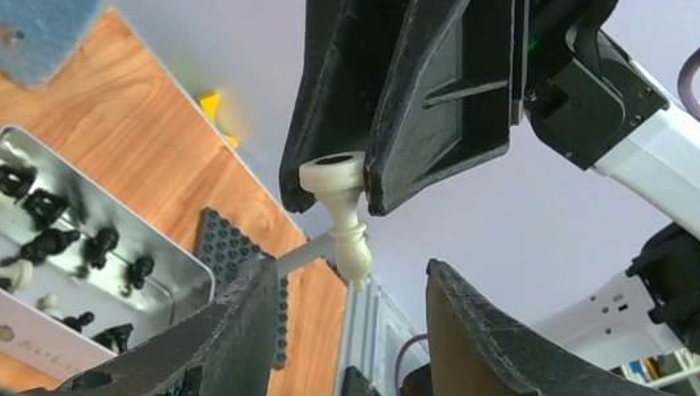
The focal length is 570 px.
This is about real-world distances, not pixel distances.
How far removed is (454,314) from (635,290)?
0.42 meters

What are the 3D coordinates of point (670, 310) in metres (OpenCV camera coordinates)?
(0.249, 0.087, 0.434)

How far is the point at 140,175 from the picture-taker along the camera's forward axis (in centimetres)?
52.7

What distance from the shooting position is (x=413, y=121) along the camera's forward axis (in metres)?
0.16

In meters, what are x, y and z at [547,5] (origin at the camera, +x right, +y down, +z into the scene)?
(0.100, -0.097, 0.285)

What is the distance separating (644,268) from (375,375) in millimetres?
376

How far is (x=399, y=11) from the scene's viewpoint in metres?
0.19

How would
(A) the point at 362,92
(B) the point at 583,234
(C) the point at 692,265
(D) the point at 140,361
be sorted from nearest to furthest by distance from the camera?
(D) the point at 140,361, (A) the point at 362,92, (C) the point at 692,265, (B) the point at 583,234

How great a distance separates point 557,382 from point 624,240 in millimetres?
823

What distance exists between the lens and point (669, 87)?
0.68 meters

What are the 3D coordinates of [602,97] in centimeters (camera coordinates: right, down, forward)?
(13.4, -5.3, 29.8)

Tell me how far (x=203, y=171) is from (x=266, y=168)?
186 millimetres

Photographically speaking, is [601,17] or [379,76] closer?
[379,76]

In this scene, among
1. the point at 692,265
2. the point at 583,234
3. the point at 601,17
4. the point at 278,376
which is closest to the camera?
the point at 601,17

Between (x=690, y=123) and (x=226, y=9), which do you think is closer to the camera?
(x=690, y=123)

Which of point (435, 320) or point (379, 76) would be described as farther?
point (379, 76)

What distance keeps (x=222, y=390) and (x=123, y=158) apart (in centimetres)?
48.1

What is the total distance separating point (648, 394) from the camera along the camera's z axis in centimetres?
6.6

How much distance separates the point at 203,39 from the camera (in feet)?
2.35

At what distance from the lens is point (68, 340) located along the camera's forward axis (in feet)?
1.07

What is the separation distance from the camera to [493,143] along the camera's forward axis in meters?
0.20

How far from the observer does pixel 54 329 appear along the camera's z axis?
1.054 ft

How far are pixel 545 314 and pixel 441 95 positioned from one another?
80.5 cm
